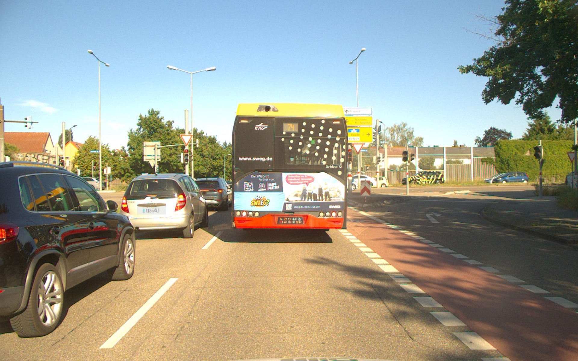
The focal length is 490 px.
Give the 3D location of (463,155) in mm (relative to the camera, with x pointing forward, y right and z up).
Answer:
(67605, 23626, 2915)

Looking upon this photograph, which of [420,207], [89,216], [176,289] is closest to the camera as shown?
[89,216]

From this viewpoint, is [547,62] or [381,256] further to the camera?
[547,62]

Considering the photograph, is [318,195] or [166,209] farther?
[166,209]

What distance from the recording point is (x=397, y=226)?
14.9 meters

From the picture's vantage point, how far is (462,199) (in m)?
29.5

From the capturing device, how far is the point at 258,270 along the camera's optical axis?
7.97m

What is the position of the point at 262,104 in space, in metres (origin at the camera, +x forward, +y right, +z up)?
(10.61, -0.68, 1.51)

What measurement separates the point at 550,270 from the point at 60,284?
754cm

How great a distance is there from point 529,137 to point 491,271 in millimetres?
71868

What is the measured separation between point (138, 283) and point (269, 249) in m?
3.55

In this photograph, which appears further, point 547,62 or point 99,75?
point 99,75

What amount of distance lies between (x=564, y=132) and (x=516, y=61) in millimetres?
66281

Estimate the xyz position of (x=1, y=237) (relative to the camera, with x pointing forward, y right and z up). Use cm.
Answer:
(423, -255, -50)

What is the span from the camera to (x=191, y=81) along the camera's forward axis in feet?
112

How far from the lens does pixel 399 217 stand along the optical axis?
18.2 meters

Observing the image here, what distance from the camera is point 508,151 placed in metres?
67.5

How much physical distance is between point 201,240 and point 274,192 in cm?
245

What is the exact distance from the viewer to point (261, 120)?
34.5ft

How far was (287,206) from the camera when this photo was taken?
34.4 ft

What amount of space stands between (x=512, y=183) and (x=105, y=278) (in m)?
46.3

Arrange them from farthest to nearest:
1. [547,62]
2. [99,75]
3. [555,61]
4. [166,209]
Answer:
[99,75] → [555,61] → [547,62] → [166,209]

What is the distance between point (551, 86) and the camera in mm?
16794
